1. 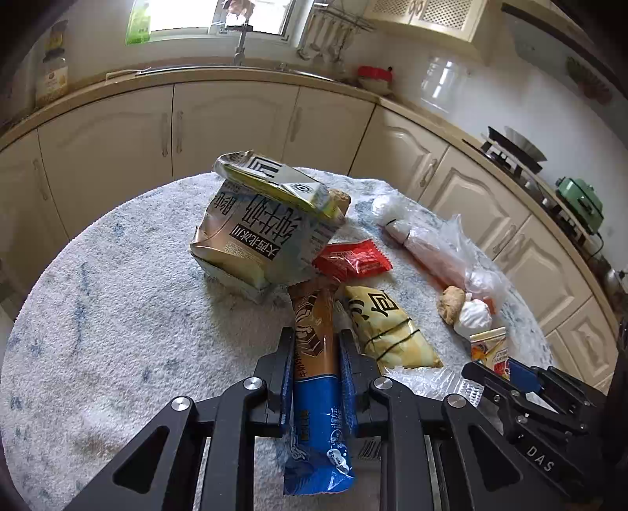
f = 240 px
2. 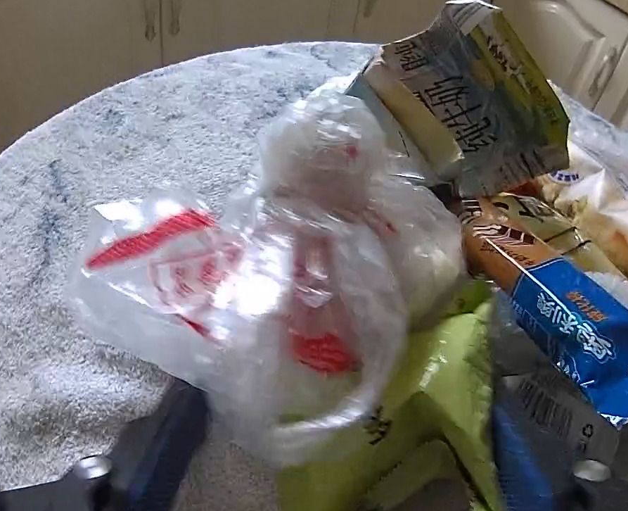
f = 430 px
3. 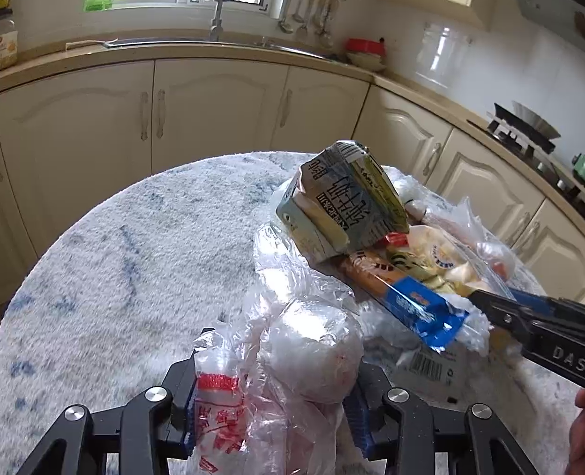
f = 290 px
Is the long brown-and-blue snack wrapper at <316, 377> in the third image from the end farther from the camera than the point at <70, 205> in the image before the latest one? No.
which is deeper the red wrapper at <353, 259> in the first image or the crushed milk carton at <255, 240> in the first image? red wrapper
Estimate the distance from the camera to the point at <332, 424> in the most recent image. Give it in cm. 8.2
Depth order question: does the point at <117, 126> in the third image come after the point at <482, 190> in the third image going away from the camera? No.
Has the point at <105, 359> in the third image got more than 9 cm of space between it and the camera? Yes.
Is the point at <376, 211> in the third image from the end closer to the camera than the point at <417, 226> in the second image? No.
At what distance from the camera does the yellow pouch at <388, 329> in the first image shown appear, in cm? 14.0
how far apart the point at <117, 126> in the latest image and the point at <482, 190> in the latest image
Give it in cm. 113.8
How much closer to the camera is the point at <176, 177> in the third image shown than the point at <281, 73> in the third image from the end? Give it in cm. 32.5
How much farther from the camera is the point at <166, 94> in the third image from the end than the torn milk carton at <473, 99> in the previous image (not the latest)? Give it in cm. 27.8
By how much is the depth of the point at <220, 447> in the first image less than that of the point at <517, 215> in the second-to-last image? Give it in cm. 9.9
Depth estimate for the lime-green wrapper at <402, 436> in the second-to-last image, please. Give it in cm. 9.8
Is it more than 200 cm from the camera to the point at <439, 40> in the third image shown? No.
